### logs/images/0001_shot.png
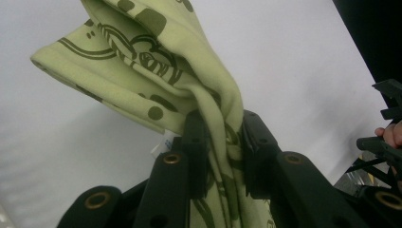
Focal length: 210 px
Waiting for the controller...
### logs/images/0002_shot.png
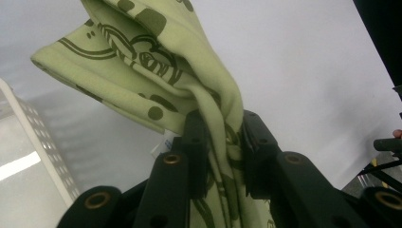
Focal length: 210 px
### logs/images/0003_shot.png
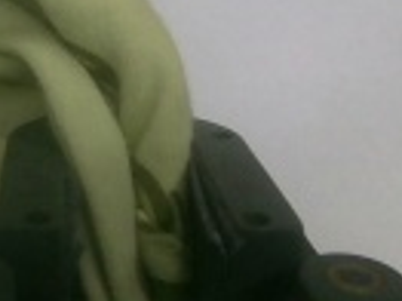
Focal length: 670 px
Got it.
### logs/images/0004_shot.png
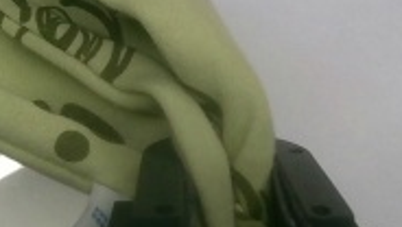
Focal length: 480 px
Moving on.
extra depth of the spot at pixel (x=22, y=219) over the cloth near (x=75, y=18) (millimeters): 146
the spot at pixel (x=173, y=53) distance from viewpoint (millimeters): 92
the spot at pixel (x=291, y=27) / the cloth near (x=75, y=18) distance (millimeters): 225
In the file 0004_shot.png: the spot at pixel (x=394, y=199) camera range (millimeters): 313
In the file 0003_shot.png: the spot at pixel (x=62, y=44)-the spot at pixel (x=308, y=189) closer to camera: spot at pixel (x=62, y=44)
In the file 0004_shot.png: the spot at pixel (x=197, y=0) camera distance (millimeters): 99
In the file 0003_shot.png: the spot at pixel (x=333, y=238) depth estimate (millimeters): 375
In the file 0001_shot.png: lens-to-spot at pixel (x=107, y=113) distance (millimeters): 248
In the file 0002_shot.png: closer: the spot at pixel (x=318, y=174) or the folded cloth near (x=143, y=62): spot at pixel (x=318, y=174)
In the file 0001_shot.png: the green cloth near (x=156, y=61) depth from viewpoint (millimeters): 103
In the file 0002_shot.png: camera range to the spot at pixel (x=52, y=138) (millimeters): 238
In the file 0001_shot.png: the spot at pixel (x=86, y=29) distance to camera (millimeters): 102
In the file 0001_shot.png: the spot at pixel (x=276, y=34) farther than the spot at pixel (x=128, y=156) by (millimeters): 125
